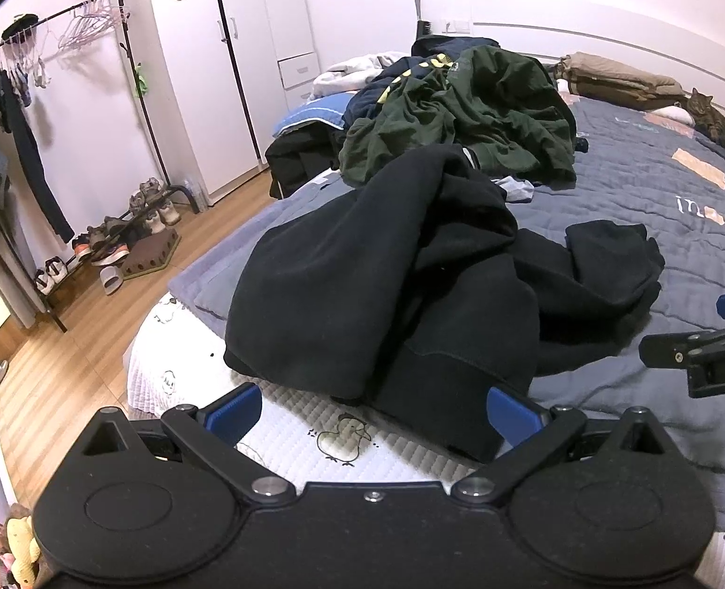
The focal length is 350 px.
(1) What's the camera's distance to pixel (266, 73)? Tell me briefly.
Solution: 1.783 meters.
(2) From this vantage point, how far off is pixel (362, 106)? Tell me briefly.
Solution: Roughly 0.603 meters.
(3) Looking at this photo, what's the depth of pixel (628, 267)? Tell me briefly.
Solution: 0.313 meters from the camera.
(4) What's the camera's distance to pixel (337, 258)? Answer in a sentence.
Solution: Pixel (337, 258) sits about 0.311 meters away.
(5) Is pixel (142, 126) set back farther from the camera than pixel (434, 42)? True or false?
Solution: true
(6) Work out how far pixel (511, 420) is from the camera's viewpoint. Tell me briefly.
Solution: Looks like 0.108 meters.
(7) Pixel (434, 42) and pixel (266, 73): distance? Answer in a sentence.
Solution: It's about 1.606 meters.
